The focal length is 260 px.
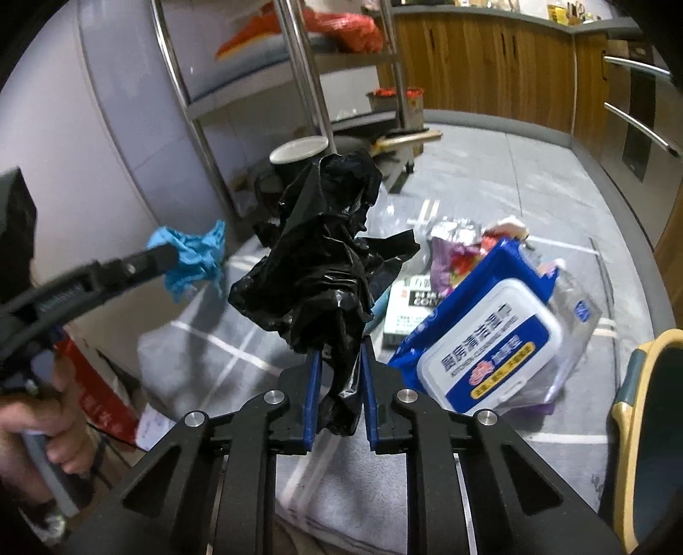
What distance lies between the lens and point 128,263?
116mm

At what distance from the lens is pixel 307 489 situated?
152 millimetres

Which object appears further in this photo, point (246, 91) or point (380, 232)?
point (246, 91)

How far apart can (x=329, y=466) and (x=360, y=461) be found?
2.3 centimetres

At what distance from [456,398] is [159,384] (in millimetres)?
300

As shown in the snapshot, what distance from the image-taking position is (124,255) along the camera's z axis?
418 mm

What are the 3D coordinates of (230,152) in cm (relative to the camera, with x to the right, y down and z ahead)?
(-30.7, -35.9, 61.4)

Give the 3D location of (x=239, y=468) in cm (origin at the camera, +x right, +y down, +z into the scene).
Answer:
(-2.4, 4.4, 4.7)

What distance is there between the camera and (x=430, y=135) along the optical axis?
589 millimetres

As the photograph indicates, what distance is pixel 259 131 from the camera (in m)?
0.682

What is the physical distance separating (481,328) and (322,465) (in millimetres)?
152

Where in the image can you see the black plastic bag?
(325, 261)

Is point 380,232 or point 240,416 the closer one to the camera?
point 240,416

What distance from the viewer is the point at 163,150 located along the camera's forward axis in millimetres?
449

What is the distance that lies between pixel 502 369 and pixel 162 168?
2.263ft

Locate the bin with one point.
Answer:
(653,431)

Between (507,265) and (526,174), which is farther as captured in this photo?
(526,174)

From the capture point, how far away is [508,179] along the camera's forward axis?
0.791 meters

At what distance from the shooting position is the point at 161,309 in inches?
20.84
